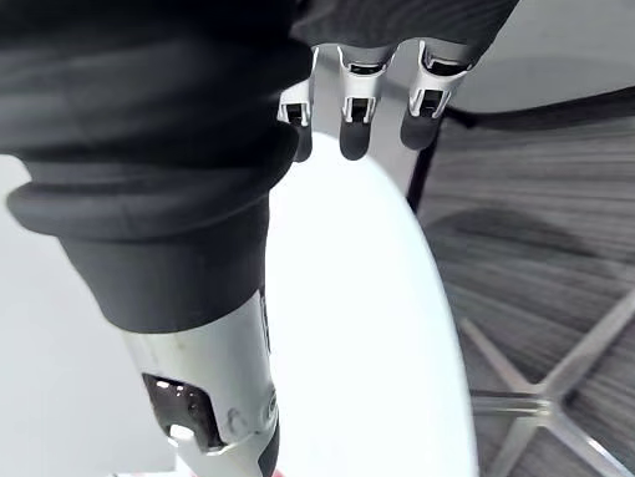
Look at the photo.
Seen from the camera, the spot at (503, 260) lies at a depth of 0.797 m.
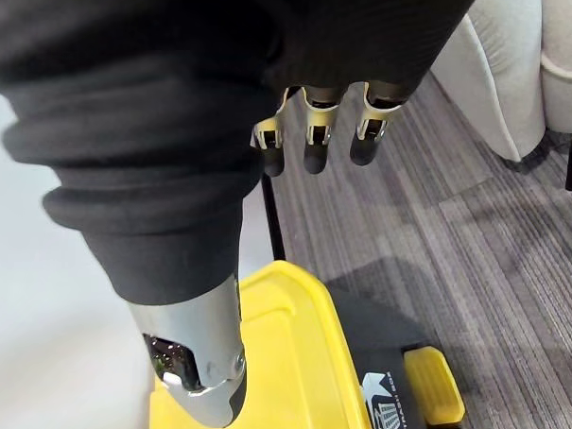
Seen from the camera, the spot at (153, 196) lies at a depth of 0.049 m.
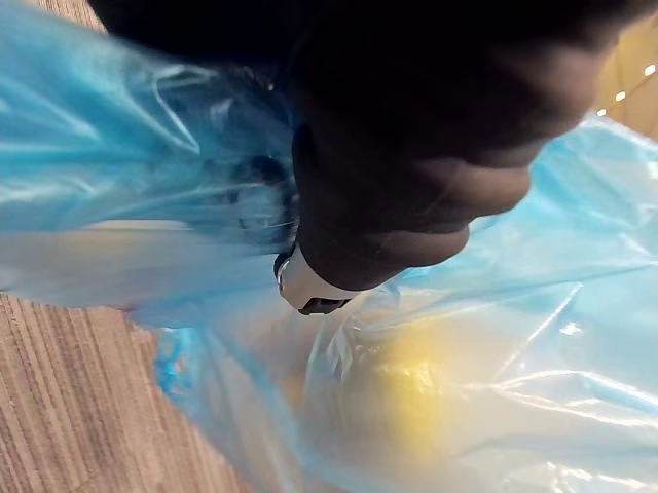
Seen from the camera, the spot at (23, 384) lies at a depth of 0.460 m.
